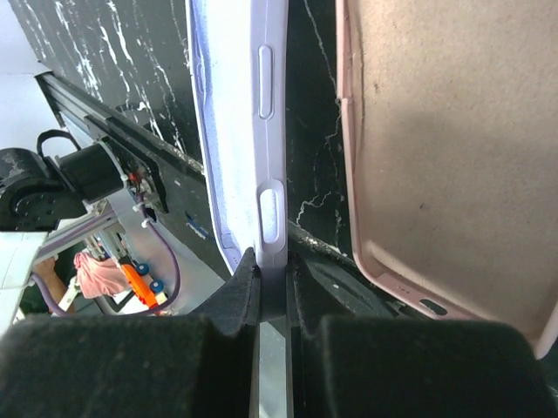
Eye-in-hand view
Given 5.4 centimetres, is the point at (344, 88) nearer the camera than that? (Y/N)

N

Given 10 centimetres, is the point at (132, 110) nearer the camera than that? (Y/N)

N

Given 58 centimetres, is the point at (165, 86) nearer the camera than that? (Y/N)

Y

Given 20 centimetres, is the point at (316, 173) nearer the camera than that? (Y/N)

Y

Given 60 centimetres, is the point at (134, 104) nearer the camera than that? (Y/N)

Y

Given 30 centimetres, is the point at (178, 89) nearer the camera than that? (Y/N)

Y

